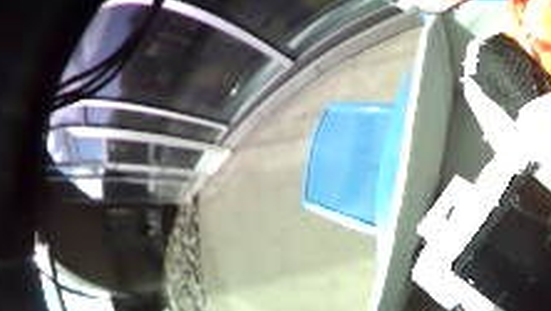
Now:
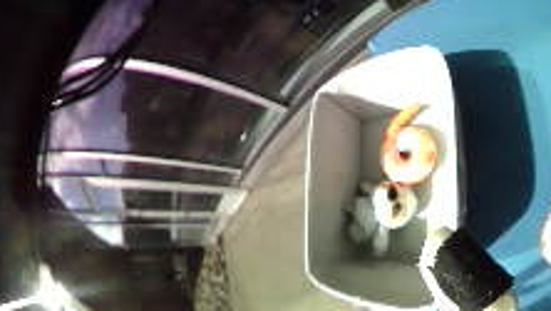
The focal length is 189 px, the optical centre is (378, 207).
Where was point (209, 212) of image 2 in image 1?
[188, 170]
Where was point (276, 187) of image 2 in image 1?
[263, 151]
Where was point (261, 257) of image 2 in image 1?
[238, 226]
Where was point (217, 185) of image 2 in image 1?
[199, 141]
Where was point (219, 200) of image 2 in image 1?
[200, 157]
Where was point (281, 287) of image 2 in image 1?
[257, 262]
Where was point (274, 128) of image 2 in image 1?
[272, 84]
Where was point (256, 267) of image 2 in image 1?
[232, 236]
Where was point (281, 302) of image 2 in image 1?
[256, 278]
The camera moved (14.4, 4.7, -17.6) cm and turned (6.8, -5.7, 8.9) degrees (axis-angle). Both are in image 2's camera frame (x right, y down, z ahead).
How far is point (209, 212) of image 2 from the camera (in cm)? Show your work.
In image 1: (188, 170)
Lens distortion: too large to triangulate
Estimated depth ≈ 242.8 cm
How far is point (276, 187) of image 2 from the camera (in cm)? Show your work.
In image 1: (263, 151)
Lens distortion: too large to triangulate
Estimated depth ≈ 199.9 cm
